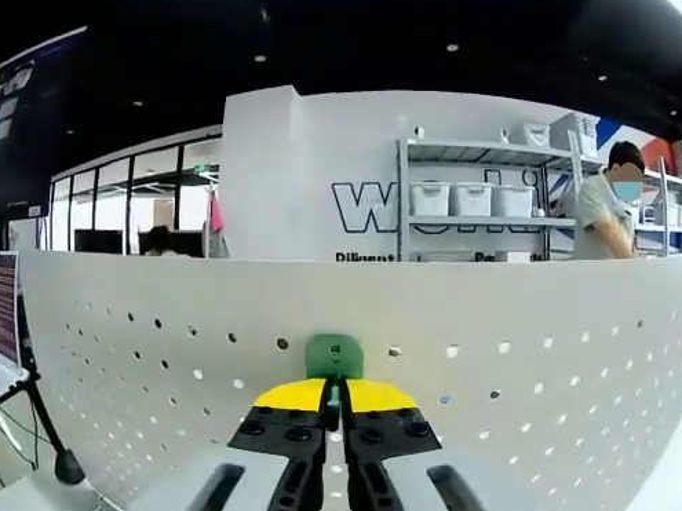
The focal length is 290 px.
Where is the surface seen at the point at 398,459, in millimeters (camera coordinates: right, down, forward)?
(15, 52, 60)

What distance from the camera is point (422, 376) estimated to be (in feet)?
0.387

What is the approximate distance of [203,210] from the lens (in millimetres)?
3308

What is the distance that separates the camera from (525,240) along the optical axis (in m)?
2.355

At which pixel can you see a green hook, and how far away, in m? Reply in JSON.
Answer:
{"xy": [334, 356], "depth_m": 0.119}

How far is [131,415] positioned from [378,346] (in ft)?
0.626

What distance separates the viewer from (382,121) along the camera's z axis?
2.507 meters

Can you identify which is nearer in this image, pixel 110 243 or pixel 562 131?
pixel 562 131

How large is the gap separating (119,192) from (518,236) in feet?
17.567

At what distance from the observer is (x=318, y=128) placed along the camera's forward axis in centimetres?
259.0

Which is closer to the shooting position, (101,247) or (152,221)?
(101,247)

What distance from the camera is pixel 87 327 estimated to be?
5.93 inches

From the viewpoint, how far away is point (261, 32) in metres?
1.801

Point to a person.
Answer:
[604, 200]

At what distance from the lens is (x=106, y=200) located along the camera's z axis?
3.604 m

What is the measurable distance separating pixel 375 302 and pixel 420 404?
0.180 feet

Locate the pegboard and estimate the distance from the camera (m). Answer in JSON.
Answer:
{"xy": [535, 358], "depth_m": 0.110}

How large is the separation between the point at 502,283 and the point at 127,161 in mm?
5027

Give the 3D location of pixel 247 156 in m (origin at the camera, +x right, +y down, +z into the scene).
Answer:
(-0.872, -0.923, 2.515)
